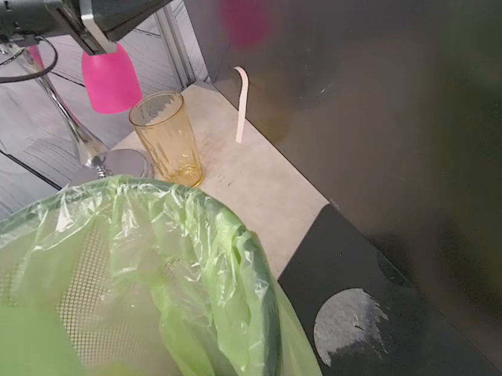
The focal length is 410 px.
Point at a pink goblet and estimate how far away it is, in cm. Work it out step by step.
Location: (111, 86)
Opposite edges: (86, 88), (135, 73)
Span in pixels = √((135 − 86)² + (88 − 73)²) = 51 px
Actual span ≈ 7.5 cm
Depth = focal length × actual span / span in pixels = 410 × 7.5 / 51 = 60.3 cm
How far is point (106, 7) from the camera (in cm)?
32.3
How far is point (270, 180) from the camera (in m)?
0.61
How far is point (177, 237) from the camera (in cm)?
26.4
